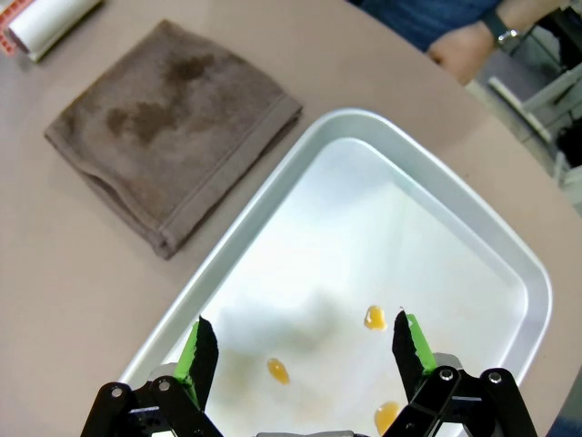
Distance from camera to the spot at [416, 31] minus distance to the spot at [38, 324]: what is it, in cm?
19.0

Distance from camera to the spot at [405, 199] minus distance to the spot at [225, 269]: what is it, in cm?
3.7

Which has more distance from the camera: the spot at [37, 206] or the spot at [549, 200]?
spot at [549, 200]

